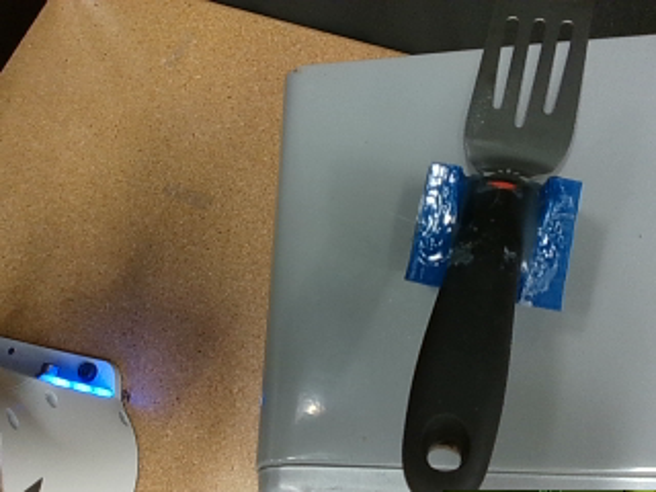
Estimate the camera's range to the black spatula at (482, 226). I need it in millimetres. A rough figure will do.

200 mm

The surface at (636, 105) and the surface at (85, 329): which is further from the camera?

the surface at (85, 329)

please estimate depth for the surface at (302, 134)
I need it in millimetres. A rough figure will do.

281 mm

